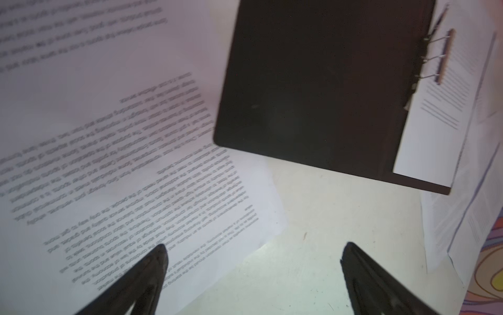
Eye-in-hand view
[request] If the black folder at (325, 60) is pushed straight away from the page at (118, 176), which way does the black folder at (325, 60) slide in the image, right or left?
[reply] Right
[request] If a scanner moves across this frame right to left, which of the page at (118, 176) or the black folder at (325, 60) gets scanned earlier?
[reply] The black folder
